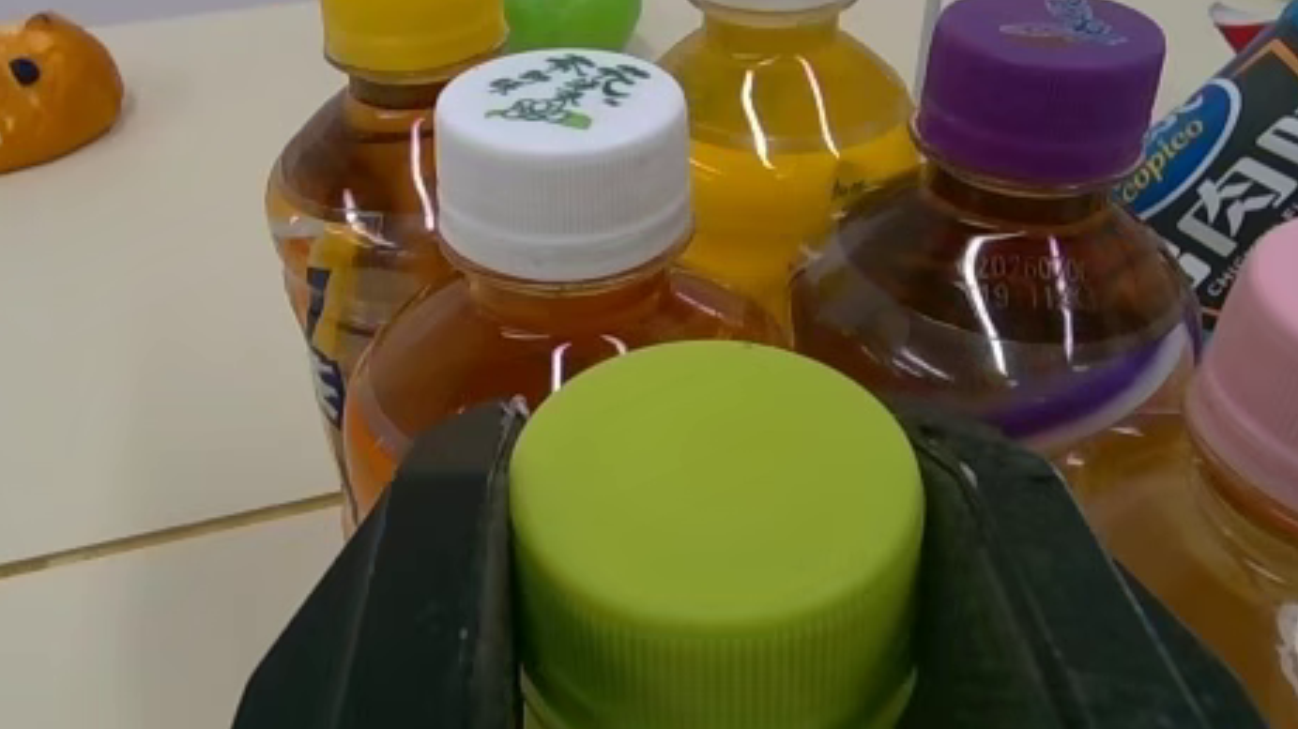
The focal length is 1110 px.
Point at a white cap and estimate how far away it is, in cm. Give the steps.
Pixel: (558, 142)
Opposite edges: (436, 171), (687, 159)
Size in pixels = sqrt((687 - 436)^2 + (171 - 159)^2) = 251 px
True size: about 2.9 cm
Depth = focal length * true size / size in pixels = 1110 * 2.9 / 251 = 12.8 cm
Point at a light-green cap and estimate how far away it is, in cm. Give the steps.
Pixel: (716, 499)
Opposite edges: (519, 567), (916, 567)
Size in pixels = 916 - 519 = 397 px
True size: about 2.8 cm
Depth = focal length * true size / size in pixels = 1110 * 2.8 / 397 = 7.8 cm
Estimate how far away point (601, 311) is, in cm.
13.3
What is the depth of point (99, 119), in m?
0.46
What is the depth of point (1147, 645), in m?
0.06
